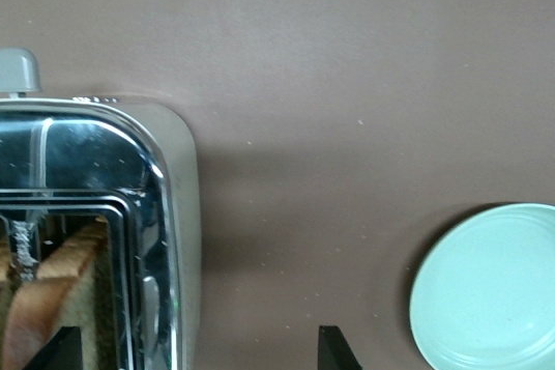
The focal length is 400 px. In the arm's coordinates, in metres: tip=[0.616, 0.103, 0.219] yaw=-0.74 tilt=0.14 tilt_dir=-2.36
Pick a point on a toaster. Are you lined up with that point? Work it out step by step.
Toaster: at (22, 170)
Going straight down, the gripper lands at: (217, 194)
Error right in the picture ≈ -0.088 m
Error up in the picture ≈ 0.062 m
Picture right, in the arm's axes = (cos(yaw), sin(yaw)) = (cos(-0.74), sin(-0.74)) = (0.738, -0.674)
Picture up, in the arm's axes = (-sin(yaw), cos(yaw)) = (0.674, 0.738)
Move = error right × picture right + error up × picture up = -0.088 × (0.738, -0.674) + 0.062 × (0.674, 0.738) = (-0.023, 0.105) m
Goal = tip + move = (0.616, 0.103) + (-0.023, 0.105) = (0.593, 0.208) m
Distance to move = √((-0.023)² + 0.105²) = 0.107 m
Lined up (within 0.02 m)? 0.107 ≥ 0.02, so no
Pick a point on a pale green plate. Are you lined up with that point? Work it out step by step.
Pale green plate: at (483, 300)
Going straight down, the gripper lands at: (217, 194)
Error right in the picture ≈ 0.267 m
Error up in the picture ≈ -0.114 m
Picture right, in the arm's axes = (cos(yaw), sin(yaw)) = (cos(-0.74), sin(-0.74)) = (0.738, -0.674)
Picture up, in the arm's axes = (-sin(yaw), cos(yaw)) = (0.674, 0.738)
Move = error right × picture right + error up × picture up = 0.267 × (0.738, -0.674) + (-0.114) × (0.674, 0.738) = (0.120, -0.264) m
Goal = tip + move = (0.616, 0.103) + (0.120, -0.264) = (0.736, -0.161) m
Distance to move = √(0.120² + (-0.264)²) = 0.290 m
Lined up (within 0.02 m)? 0.290 ≥ 0.02, so no
